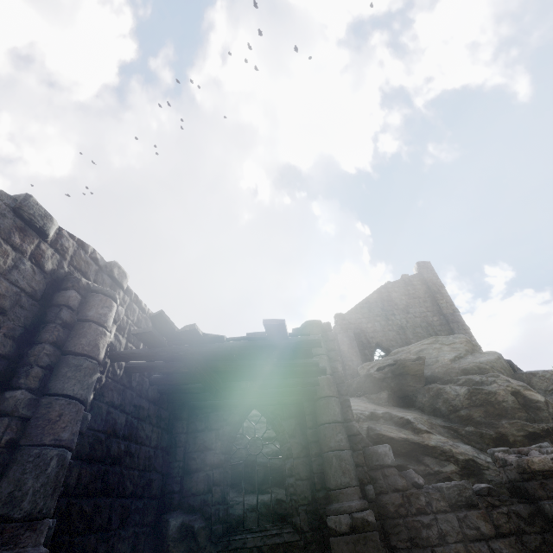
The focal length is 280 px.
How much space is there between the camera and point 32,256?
4.38m

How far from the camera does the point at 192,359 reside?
18.6ft

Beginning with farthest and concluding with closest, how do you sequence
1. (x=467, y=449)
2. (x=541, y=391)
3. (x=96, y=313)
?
(x=541, y=391) > (x=467, y=449) > (x=96, y=313)

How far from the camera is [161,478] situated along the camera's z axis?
22.5 ft

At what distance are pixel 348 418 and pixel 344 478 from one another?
4.54 ft

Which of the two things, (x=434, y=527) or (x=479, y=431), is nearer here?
(x=434, y=527)

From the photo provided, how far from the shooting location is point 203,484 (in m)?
7.12

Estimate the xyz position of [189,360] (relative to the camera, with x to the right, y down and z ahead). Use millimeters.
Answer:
(-1779, 1726, 5664)

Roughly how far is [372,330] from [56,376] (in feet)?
74.3

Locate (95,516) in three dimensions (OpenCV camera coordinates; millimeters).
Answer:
(-3148, 4170, 4809)

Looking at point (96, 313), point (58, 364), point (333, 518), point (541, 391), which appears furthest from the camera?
point (541, 391)

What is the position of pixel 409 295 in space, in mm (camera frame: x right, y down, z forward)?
(12172, 1784, 25375)

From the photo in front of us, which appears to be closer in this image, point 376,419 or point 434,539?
point 434,539

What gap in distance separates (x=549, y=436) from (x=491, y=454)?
4.62 metres

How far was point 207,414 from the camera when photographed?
817 centimetres

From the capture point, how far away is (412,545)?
5.95 meters

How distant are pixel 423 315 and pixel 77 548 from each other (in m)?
25.3

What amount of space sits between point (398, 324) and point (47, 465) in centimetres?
2424

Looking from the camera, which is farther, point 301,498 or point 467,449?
point 467,449

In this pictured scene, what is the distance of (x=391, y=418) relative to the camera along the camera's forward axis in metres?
10.8

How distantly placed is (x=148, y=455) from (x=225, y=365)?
10.3 ft

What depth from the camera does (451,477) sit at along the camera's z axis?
336 inches

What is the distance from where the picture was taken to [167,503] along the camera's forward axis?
6777mm
